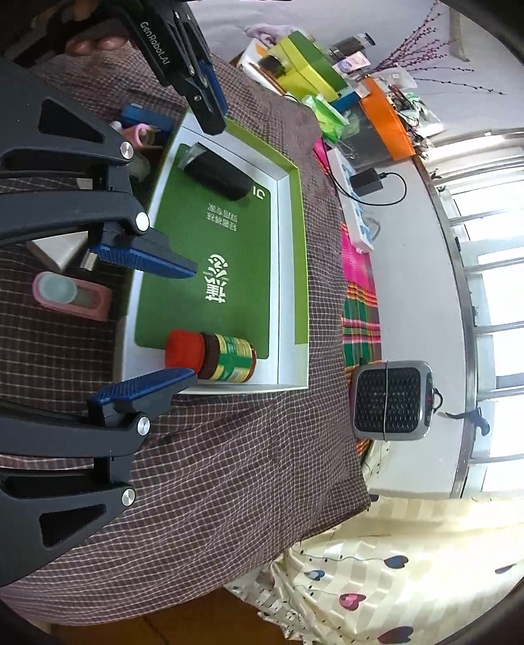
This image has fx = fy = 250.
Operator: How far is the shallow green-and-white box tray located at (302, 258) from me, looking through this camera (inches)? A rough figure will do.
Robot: 9 inches.
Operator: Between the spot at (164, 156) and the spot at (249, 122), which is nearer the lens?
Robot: The spot at (164, 156).
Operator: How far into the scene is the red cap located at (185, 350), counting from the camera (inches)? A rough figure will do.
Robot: 6 inches.
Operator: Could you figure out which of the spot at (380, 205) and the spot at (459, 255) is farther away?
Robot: The spot at (380, 205).
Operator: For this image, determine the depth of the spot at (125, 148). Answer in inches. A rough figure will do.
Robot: 2 inches.
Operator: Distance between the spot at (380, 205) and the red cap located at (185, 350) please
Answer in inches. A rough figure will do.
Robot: 26 inches.
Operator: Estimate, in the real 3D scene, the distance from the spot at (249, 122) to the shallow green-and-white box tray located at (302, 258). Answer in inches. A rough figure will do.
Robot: 9 inches.
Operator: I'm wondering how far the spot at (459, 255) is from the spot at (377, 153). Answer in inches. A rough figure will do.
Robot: 15 inches.
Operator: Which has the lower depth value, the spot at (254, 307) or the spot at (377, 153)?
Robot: The spot at (254, 307).
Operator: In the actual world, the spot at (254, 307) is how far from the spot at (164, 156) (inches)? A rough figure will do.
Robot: 6 inches.
